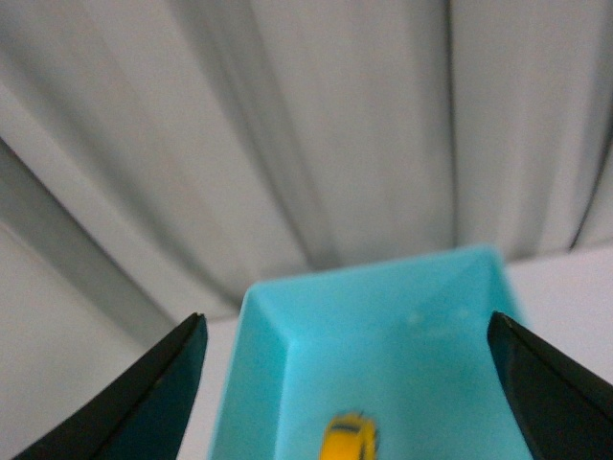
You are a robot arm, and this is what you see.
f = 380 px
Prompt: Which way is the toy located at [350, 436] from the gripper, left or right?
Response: Right.

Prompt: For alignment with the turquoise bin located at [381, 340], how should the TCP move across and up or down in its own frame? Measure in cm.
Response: 7.0 cm to the right, 22.5 cm down.

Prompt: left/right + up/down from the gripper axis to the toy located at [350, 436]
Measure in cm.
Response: 2.6 cm to the right, 22.0 cm down.

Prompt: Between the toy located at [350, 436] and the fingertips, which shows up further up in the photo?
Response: The fingertips.

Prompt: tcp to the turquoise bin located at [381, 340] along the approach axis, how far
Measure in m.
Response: 0.213 m.

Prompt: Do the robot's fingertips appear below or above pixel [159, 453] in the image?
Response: Above.

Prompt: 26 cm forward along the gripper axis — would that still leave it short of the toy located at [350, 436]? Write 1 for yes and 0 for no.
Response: 0

